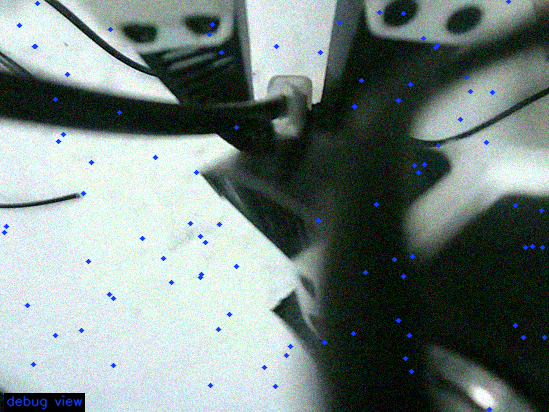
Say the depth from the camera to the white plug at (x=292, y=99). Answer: 12.0 centimeters
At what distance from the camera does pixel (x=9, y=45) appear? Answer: 21.2 centimeters
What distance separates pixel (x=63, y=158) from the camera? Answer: 24.5 centimeters
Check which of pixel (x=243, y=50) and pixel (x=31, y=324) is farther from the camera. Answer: Pixel (x=31, y=324)
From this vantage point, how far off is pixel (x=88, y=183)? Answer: 25.4 centimeters
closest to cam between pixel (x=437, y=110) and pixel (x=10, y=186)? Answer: Pixel (x=437, y=110)
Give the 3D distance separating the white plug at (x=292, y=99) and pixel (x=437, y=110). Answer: 13.2 centimeters
